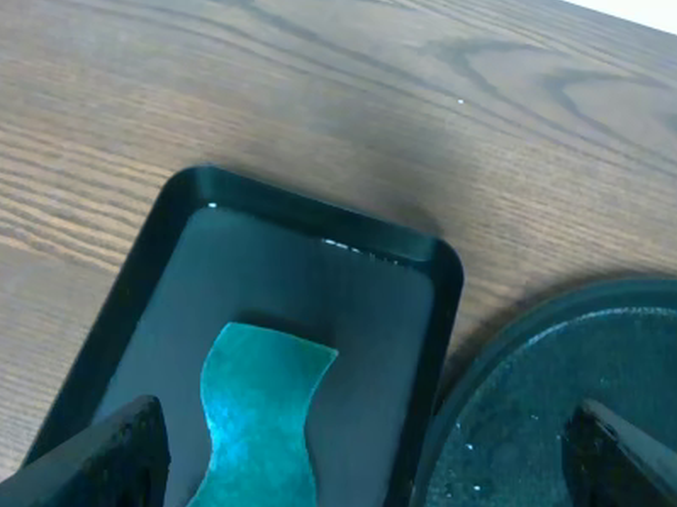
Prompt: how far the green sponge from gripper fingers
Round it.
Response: 22 centimetres

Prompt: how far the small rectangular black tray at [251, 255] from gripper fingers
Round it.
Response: 27 centimetres

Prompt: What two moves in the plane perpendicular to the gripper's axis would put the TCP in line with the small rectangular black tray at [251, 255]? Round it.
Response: 7 centimetres left, 10 centimetres down

